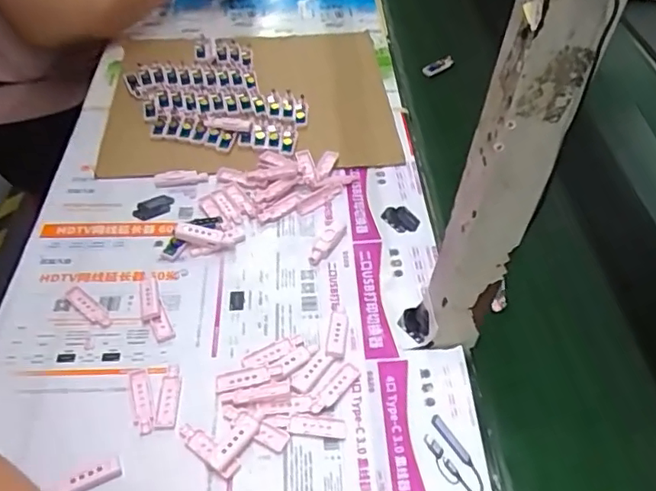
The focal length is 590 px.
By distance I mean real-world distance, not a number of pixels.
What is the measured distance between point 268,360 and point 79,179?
0.311m

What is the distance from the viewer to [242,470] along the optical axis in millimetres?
432

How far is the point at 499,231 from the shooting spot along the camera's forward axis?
15.61 inches

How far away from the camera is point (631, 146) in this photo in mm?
769

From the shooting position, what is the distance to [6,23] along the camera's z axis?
0.822 m

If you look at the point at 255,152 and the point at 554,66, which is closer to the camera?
the point at 554,66

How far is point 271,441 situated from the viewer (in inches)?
17.61

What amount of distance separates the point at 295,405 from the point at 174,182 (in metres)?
0.301

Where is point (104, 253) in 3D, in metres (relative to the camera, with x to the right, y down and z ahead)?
(-0.218, 0.008, 0.575)

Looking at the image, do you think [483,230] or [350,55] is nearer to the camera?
[483,230]

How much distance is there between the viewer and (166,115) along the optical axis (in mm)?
728

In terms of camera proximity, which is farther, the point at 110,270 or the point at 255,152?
the point at 255,152

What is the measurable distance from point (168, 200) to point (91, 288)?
132mm

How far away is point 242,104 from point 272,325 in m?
0.332

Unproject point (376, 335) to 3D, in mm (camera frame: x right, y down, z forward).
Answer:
(42, 78, 513)

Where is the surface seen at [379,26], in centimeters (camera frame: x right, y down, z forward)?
(8.0, -34.2, 92.2)

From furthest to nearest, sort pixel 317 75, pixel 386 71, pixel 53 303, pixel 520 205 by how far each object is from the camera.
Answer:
pixel 317 75 > pixel 386 71 > pixel 53 303 > pixel 520 205

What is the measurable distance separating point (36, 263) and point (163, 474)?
0.257 metres

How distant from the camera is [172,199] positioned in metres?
0.631

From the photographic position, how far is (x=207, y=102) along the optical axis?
0.744 meters

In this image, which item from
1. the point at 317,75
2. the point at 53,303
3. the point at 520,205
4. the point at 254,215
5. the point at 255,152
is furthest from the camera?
the point at 317,75

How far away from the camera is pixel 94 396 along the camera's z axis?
468mm

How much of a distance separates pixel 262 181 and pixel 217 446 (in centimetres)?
29.8
